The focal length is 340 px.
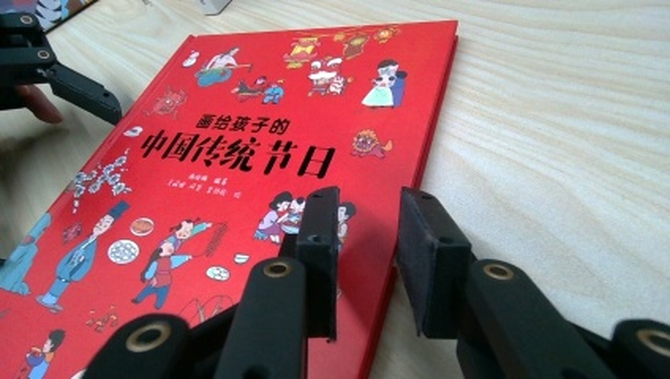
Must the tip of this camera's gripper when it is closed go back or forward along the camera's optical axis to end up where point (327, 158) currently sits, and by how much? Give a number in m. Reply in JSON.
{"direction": "forward", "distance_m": 0.022}

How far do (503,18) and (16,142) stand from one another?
0.317m

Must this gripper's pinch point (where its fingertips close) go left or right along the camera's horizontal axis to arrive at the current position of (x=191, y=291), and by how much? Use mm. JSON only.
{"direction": "left", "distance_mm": 55}

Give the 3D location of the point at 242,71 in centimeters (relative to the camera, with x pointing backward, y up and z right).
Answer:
(-19.1, 6.7, -5.1)

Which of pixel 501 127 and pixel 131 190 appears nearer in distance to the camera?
pixel 501 127

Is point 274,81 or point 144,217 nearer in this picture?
point 144,217

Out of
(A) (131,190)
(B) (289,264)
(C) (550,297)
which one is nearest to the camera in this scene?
(B) (289,264)

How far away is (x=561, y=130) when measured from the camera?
0.413ft

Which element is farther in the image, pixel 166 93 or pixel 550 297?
pixel 166 93

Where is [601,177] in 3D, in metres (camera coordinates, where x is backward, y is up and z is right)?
(-0.113, 0.004, 0.089)

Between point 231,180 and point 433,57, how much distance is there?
4.15 inches

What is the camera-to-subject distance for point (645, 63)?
0.131 meters

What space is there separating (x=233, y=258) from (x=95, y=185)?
10.8 cm

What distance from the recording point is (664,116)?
118 millimetres

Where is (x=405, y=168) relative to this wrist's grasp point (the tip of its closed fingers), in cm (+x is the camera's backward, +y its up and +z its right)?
(-0.5, 1.6, 1.5)

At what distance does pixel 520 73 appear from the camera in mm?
146

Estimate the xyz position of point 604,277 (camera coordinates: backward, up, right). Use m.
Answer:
(-0.097, -0.025, 0.077)

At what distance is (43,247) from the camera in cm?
15.8

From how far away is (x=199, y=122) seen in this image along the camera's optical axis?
0.585ft

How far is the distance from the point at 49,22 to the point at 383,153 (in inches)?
15.61

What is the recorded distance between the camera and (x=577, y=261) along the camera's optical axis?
3.99 inches

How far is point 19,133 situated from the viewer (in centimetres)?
24.4

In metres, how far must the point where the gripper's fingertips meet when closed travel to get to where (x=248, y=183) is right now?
0.053

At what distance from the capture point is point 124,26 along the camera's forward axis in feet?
0.974

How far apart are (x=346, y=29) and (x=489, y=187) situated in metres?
0.119

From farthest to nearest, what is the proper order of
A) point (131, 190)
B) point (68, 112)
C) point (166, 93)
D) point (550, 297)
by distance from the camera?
point (68, 112) → point (166, 93) → point (131, 190) → point (550, 297)
